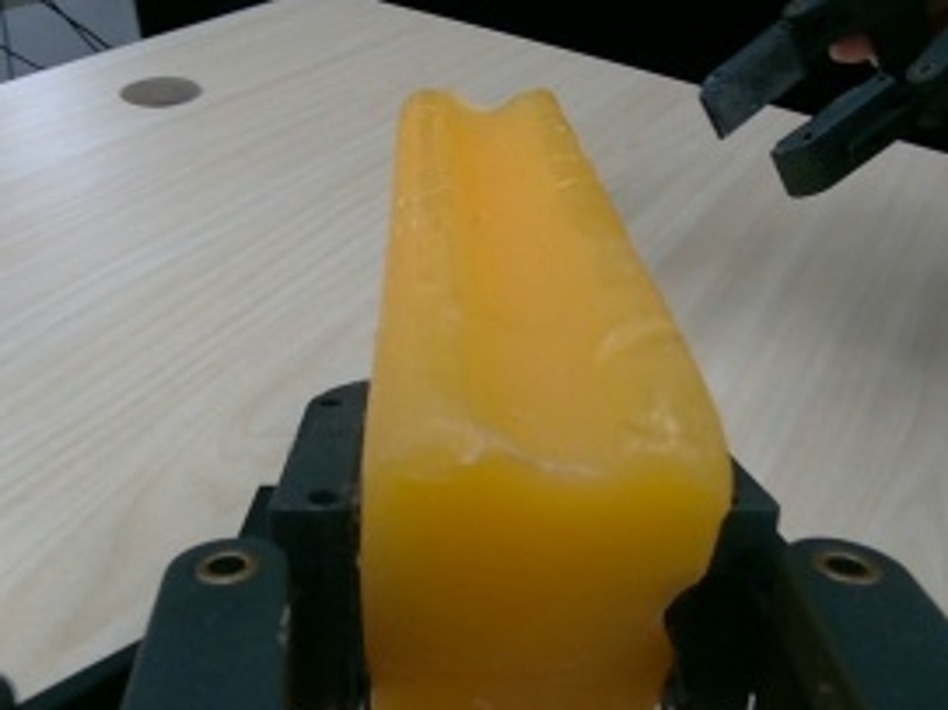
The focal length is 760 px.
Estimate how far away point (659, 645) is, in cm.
7.4
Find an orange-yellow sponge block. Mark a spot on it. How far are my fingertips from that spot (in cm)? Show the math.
Where the fingertips would meet: pixel (491, 438), depth ~ 11.4 cm
Orange-yellow sponge block: pixel (547, 466), depth ~ 6.5 cm
Ahead = object depth - fingertip depth = 6.5 - 11.4 = -4.9 cm
Right of the fingertips ~ 0.1 cm
Down from the fingertips ~ -0.1 cm
Total distance = sqrt(ahead**2 + right**2 + down**2) = sqrt((-4.9)**2 + 0.1**2 + (-0.1)**2) = 4.9 cm
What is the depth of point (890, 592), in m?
0.066
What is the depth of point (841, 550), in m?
0.072
